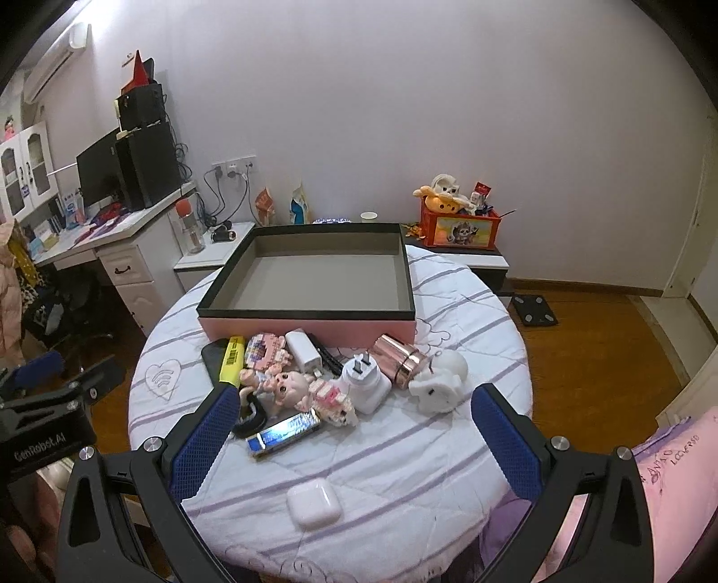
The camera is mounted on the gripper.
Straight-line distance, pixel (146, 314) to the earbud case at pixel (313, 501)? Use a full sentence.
The segment joining pixel (146, 314) and the earbud case at pixel (313, 501) has a length of 50.6 in.
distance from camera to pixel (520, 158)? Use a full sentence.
In this image, the depth of pixel (520, 158) is roughly 39.9 in.
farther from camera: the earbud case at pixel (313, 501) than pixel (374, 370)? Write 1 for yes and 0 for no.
0
